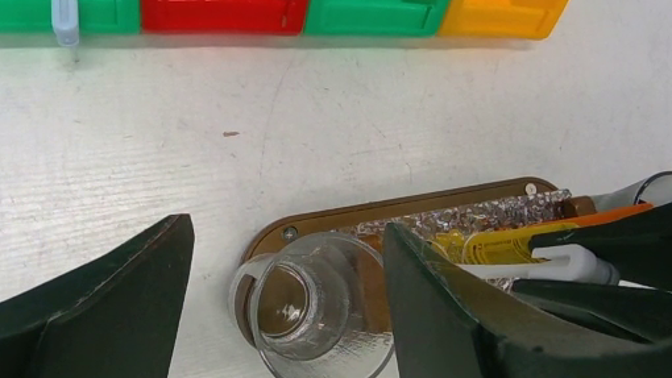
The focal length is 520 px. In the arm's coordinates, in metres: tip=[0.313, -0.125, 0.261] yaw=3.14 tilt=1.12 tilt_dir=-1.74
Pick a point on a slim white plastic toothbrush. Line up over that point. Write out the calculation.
Slim white plastic toothbrush: pixel (63, 3)
Where the gripper would land: (191, 258)
Gap right in the image ≈ -0.094 m
Gap up in the image ≈ 0.156 m
Image right, in the arm's axes = (cos(yaw), sin(yaw)) = (cos(3.14), sin(3.14)) = (-1.000, 0.002)
Image up, in the arm's axes = (-sin(yaw), cos(yaw)) = (-0.002, -1.000)
Move = gap right · image right + gap up · image up = -0.094 · (-1.000, 0.002) + 0.156 · (-0.002, -1.000) = (0.094, -0.156) m
Target = tip + move = (0.313, -0.125) + (0.094, -0.156) = (0.407, -0.281) m
Distance to move = √(0.094² + (-0.156)²) = 0.182 m
Lined up before moving (within 0.02 m)? 0.182 ≥ 0.02, so no
